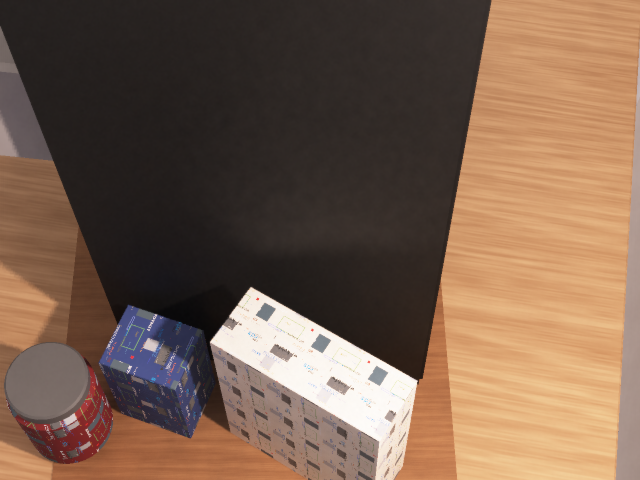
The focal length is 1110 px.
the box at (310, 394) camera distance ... 86.5 cm
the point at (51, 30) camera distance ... 68.6 cm
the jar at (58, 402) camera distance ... 96.5 cm
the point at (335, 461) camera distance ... 95.2 cm
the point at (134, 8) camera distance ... 65.8 cm
